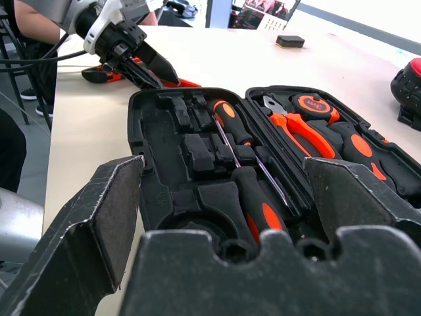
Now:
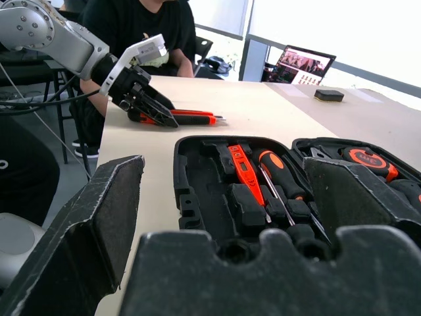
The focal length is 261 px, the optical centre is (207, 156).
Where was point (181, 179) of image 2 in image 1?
[135, 132]
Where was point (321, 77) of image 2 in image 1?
[287, 21]
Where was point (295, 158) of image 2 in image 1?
[246, 108]
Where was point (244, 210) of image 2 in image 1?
[195, 157]
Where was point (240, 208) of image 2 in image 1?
[191, 156]
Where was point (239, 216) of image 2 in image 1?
[191, 163]
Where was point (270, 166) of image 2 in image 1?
[222, 115]
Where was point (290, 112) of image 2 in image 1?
[250, 61]
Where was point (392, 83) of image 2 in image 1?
[353, 27]
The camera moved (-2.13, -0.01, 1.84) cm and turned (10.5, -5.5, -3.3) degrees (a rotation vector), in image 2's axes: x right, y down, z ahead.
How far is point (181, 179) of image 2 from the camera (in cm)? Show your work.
In image 1: (135, 132)
Lens distortion: small
Corrected for the turn = (135, 132) rotated by (-10.5, 5.5, 3.3) degrees = (162, 177)
Disparity in x = 162 - 181 = -19 px
Pixels from centre = 162 - 207 = -45 px
Depth = (focal length * move right - pixels from centre * move ahead) / disparity = (261 * (-2.13) - (-45) * 1.84) / (-19) = (-555.93 - (-82.8)) / (-19) = -473.13 / (-19) = 24.9 cm
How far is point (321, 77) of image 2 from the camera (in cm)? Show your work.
In image 1: (287, 21)
Lens distortion: small
Corrected for the turn = (287, 21) rotated by (-10.5, 5.5, 3.3) degrees = (315, 79)
Disparity in x = 315 - 321 = -6 px, too small to triangulate
Depth by eye ≈ 90.9 cm
